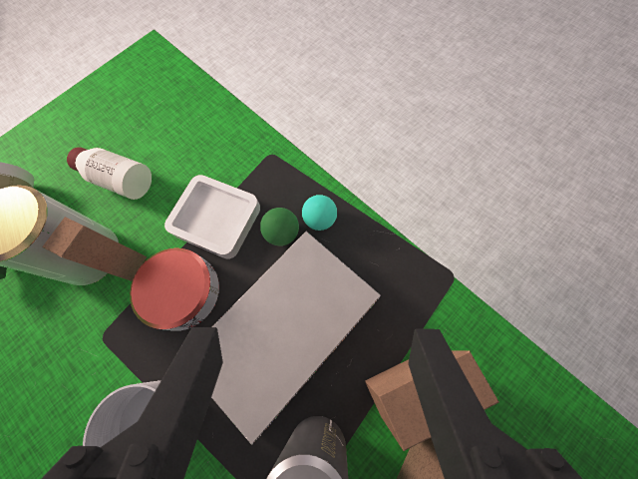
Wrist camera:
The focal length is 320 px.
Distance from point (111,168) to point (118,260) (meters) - 0.113 metres
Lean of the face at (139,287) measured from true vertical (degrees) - 90°
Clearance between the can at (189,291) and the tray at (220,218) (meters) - 0.011 metres
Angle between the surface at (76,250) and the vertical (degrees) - 0°
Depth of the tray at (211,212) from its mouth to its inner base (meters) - 0.010 metres
